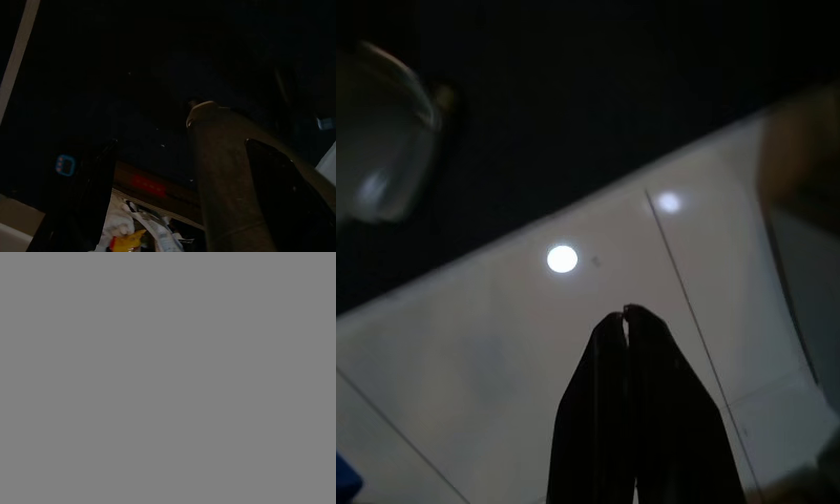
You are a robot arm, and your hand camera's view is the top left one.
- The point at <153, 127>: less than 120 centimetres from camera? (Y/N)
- Y
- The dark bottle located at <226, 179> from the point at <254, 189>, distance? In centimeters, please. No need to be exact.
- Roughly 2 centimetres
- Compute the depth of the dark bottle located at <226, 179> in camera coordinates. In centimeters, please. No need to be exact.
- Roughly 12 centimetres
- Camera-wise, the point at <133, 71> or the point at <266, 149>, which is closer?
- The point at <266, 149>
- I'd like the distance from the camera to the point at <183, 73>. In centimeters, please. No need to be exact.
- Roughly 58 centimetres
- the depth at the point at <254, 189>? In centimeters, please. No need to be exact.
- Roughly 10 centimetres
